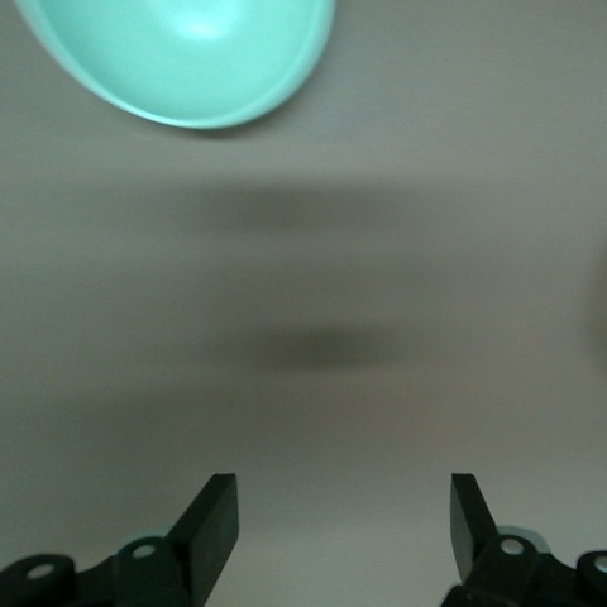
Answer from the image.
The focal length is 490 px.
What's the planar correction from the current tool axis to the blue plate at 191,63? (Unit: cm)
Shift 9.3cm to the left and 19.0cm up.
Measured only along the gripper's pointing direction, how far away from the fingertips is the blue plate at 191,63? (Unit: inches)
Estimated 5.0in.
